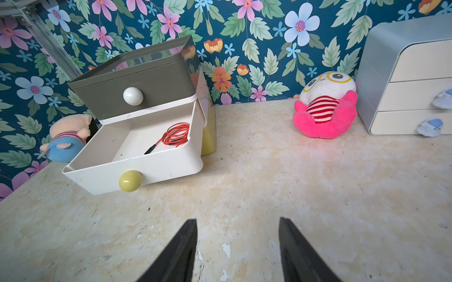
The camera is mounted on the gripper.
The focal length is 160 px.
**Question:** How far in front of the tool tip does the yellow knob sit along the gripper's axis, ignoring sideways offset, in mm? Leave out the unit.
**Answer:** 112

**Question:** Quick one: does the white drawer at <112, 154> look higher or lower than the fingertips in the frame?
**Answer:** higher

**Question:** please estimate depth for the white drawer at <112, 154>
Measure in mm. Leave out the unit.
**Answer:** 311

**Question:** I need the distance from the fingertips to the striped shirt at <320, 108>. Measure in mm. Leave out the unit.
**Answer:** 322

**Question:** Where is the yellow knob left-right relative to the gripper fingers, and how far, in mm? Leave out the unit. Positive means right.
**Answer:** -147

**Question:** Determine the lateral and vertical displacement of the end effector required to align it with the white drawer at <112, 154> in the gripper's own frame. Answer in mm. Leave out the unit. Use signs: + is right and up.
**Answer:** [-242, -79]

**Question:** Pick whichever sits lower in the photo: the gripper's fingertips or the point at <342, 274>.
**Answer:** the point at <342, 274>

